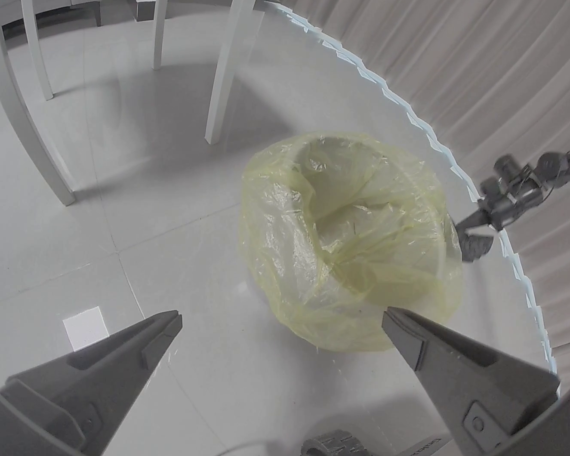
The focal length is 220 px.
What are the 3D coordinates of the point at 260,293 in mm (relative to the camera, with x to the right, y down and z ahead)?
(-43, 117, 393)

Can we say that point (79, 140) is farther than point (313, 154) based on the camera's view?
Yes

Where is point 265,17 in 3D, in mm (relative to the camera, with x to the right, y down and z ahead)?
(-118, -1386, 1095)

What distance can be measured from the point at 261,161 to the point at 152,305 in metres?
0.283

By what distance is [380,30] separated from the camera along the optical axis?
0.988 meters

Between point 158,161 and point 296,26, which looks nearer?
point 158,161

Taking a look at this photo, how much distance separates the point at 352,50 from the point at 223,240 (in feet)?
4.990

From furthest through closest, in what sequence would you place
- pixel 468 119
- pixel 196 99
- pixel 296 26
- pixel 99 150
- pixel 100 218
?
pixel 296 26 > pixel 468 119 > pixel 196 99 > pixel 99 150 > pixel 100 218

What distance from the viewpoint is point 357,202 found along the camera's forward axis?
0.350 m

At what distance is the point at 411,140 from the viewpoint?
0.947 meters

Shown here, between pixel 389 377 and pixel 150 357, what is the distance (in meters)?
0.517

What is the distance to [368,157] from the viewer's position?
290 mm

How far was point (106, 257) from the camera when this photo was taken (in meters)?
0.306

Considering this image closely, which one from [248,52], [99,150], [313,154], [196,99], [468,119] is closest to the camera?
[313,154]

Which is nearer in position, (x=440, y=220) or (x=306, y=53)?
(x=440, y=220)

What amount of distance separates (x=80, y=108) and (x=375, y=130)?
0.999 m

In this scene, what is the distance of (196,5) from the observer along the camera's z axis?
86.0cm

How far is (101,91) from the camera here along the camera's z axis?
0.414 meters

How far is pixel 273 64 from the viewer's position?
77.5 cm

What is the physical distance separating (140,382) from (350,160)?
303 millimetres

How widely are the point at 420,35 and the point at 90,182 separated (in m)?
1.600

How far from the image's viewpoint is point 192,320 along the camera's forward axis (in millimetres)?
327

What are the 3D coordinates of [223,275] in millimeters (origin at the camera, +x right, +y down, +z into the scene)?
(-104, 83, 377)
